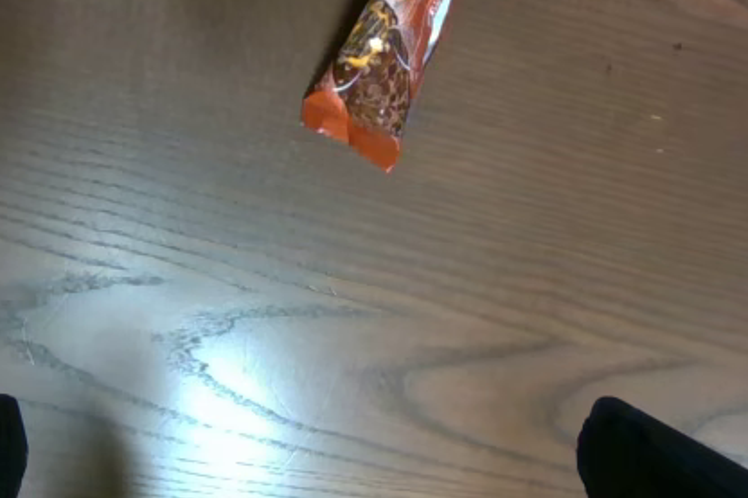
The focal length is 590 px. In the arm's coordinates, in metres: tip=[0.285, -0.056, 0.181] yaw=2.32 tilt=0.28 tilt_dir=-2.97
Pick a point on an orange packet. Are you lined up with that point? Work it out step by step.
Orange packet: pixel (356, 105)
Where the gripper would land: (234, 206)
Offset right in the image: about 0.051 m
Offset up in the image: about 0.048 m
Image right, in the arm's axes = (cos(yaw), sin(yaw)) = (cos(2.32), sin(2.32)) = (-0.681, 0.732)
Image up, in the arm's axes = (-sin(yaw), cos(yaw)) = (-0.732, -0.681)
Move = offset right * image right + offset up * image up = 0.051 * (-0.681, 0.732) + 0.048 * (-0.732, -0.681) = (-0.070, 0.005) m
New position = tip + move = (0.285, -0.056) + (-0.070, 0.005) = (0.215, -0.051) m
Length of the move = sqrt((-0.070)^2 + 0.005^2) = 0.070 m
Lined up (within 0.02 m)? 0.070 >= 0.02, so no
